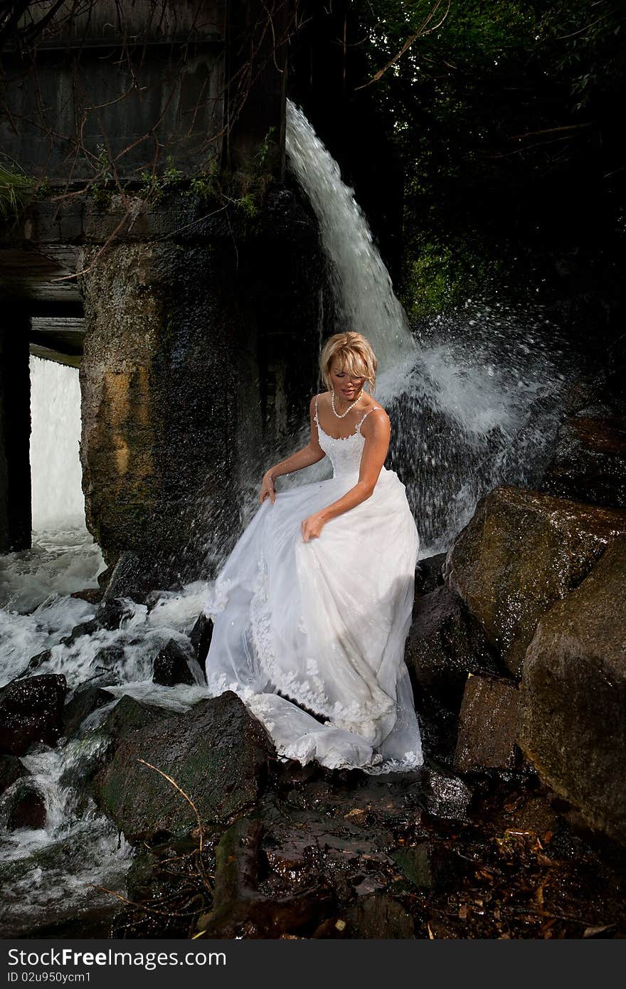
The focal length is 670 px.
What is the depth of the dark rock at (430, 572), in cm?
518.0
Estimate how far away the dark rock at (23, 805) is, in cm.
341.2
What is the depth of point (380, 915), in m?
2.320
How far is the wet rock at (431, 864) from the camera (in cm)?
271.5
